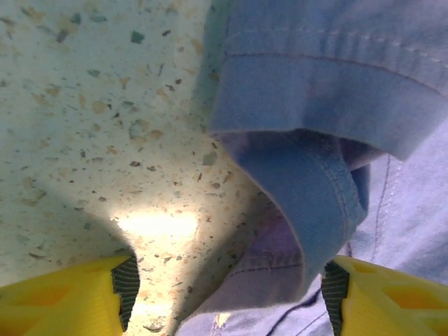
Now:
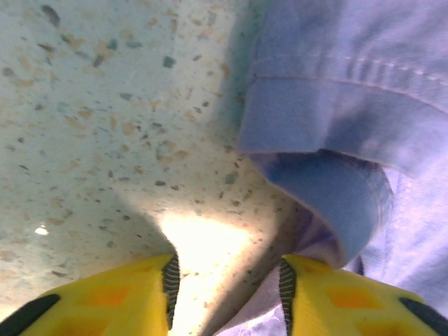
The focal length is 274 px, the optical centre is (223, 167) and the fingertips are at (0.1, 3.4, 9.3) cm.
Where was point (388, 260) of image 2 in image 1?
[378, 245]
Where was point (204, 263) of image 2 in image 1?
[185, 247]
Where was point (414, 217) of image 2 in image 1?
[405, 201]
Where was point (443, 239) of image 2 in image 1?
[438, 224]
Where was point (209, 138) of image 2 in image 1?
[184, 118]
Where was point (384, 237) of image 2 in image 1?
[374, 222]
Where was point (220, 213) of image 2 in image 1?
[199, 196]
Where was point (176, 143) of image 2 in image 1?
[149, 123]
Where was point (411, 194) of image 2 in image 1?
[402, 177]
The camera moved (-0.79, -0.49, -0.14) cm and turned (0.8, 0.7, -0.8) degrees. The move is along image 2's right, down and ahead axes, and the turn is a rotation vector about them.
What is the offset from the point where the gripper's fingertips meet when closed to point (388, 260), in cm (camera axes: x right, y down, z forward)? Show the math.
Same point in image 1: (378, 245)
Lens distortion: small
Without the rotation = (378, 245) rotated by (-0.8, -0.7, 0.8) degrees = (373, 251)
Parallax in x = 373 - 388 = -15 px
Pixels from centre = 373 - 223 = 150 px
Depth = (focal length · move right - pixels from centre · move ahead) / parallax = (274 · (-0.79) - 150 · (-0.14)) / (-15) = (-216.46 - (-21)) / (-15) = -195.46 / (-15) = 13.0 cm
Right of the camera = (x - centre x) · depth / focal length = (388 - 223) · 13.0 / 274 = 7.8 cm
Down from the camera = (y - centre y) · depth / focal length = (260 - 167) · 13.0 / 274 = 4.4 cm
From the fingertips = (right, down, depth) - fingertips = (7.8, 4.4, 13.0) - (0.1, 3.4, 9.3) = (7.7, 1.0, 3.7) cm
Between the fingers? no
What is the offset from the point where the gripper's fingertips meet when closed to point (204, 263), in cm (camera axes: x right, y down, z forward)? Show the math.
Same point in image 1: (185, 247)
Lens distortion: small
Without the rotation = (185, 247) rotated by (-0.8, -0.7, 0.8) degrees = (180, 251)
Parallax in x = 180 - 204 = -24 px
Pixels from centre = 180 - 223 = -43 px
Depth = (focal length · move right - pixels from centre · move ahead) / parallax = (274 · (-0.79) - (-43) · (-0.14)) / (-24) = (-216.46 - 6.02) / (-24) = -222.48 / (-24) = 9.3 cm
Right of the camera = (x - centre x) · depth / focal length = (204 - 223) · 9.3 / 274 = -0.6 cm
Down from the camera = (y - centre y) · depth / focal length = (263 - 167) · 9.3 / 274 = 3.3 cm
From the fingertips = (right, down, depth) - fingertips = (-0.6, 3.3, 9.3) - (0.1, 3.4, 9.3) = (-0.7, -0.1, 0.0) cm
Between the fingers? yes
